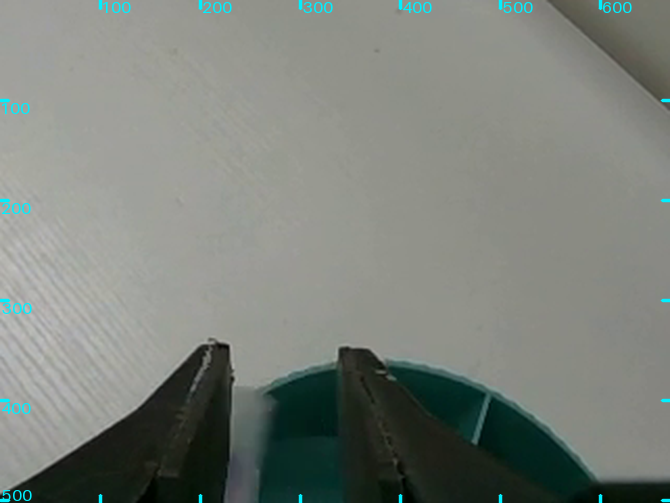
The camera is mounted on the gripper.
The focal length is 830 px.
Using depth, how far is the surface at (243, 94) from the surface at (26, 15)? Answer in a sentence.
It's about 10.8cm.
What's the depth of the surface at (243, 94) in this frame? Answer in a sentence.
The depth is 39.0cm.
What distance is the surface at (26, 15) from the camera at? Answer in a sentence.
It's roughly 37.4cm from the lens.
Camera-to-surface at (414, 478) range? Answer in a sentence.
The camera is 8.4cm from the surface at (414, 478).
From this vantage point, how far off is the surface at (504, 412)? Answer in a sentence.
The surface at (504, 412) sits about 24.5cm away.
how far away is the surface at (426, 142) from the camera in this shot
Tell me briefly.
Roughly 40.9cm from the viewpoint.
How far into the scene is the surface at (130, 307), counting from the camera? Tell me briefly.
Close to 32.2cm.
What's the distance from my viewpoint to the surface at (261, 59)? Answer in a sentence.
It's 40.3cm away.
